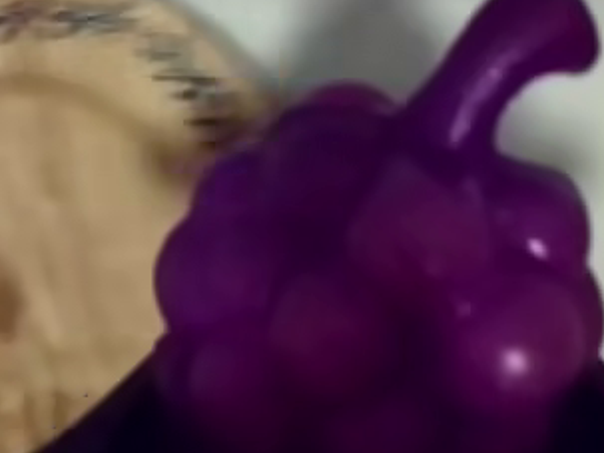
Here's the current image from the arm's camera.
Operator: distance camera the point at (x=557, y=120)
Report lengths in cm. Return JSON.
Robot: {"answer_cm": 29.6}
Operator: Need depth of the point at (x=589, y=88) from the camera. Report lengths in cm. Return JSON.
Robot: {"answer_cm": 29.1}
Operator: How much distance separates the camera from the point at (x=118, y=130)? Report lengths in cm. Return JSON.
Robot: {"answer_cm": 32.4}
